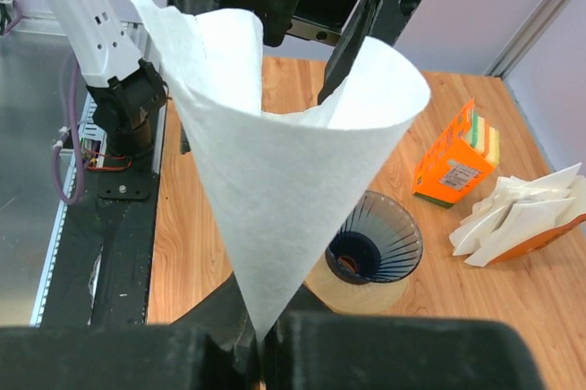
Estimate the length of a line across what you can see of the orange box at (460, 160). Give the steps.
Actual size ≈ 9.1 cm
Edges: (436, 140), (483, 179)
Size in pixels = √((483 - 436)² + (179 - 140)²) = 61 px
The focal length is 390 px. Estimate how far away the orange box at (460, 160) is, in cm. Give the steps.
Distance = focal length × actual size / size in pixels = 390 × 9.1 / 61 = 58.2 cm
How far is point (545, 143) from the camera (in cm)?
75.8
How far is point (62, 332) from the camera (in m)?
0.03
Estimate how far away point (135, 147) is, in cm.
56.0
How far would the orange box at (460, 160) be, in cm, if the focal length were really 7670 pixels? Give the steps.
Distance = focal length × actual size / size in pixels = 7670 × 9.1 / 61 = 1144.2 cm
